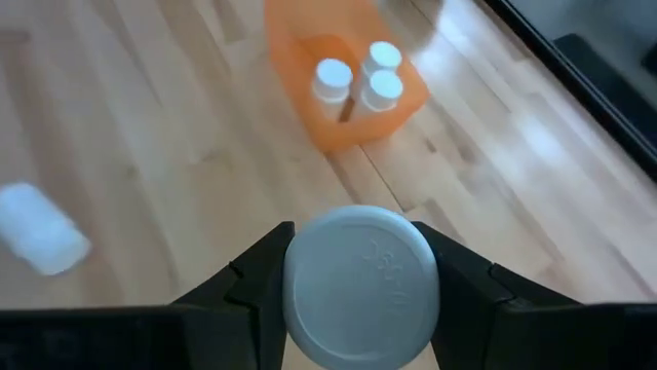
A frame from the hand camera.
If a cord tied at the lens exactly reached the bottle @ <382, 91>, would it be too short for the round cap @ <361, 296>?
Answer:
No
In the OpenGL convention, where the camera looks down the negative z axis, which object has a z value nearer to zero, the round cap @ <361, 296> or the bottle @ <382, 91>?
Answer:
The round cap
